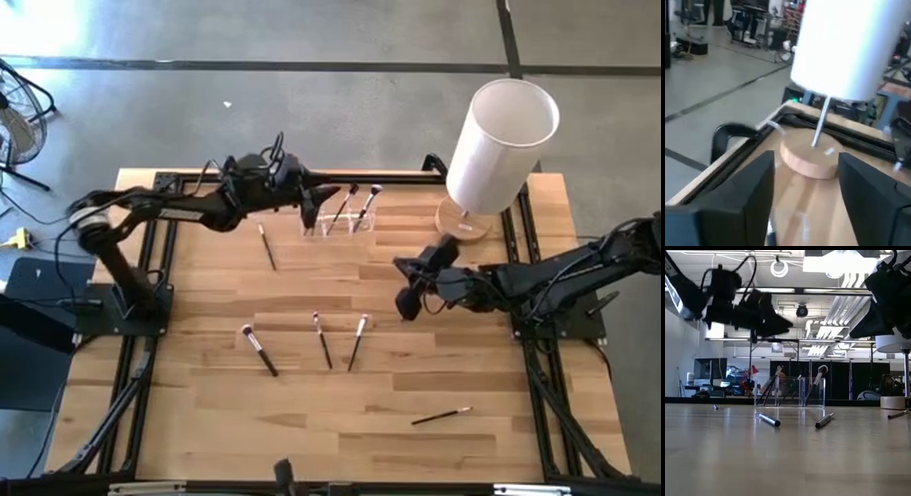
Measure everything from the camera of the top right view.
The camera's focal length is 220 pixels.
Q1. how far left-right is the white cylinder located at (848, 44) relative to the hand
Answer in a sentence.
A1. Taken left-right from the claw, the white cylinder located at (848, 44) is located 2.9 in to the right.

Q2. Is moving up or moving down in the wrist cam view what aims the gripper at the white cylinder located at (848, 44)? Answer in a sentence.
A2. Aiming the end effector at the white cylinder located at (848, 44) requires, in the camera image, a move up.

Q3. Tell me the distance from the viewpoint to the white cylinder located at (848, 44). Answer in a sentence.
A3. Along the camera's viewing axis, the white cylinder located at (848, 44) is 12.9 in out.

